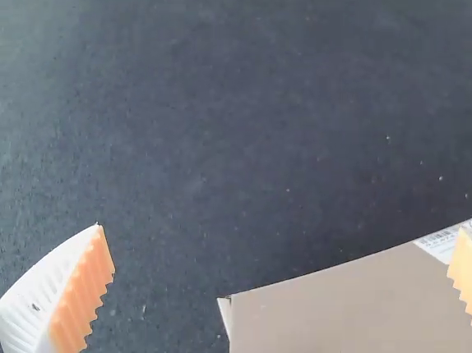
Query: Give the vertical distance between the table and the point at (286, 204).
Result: It's 0.0 centimeters up.
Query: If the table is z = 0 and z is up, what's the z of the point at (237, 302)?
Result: It's 8.7 centimeters up.
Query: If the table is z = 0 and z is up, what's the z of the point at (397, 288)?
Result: It's 9.1 centimeters up.
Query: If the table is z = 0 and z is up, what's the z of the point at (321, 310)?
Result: Its height is 9.0 centimeters.
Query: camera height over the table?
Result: The camera is at 30.3 centimeters.
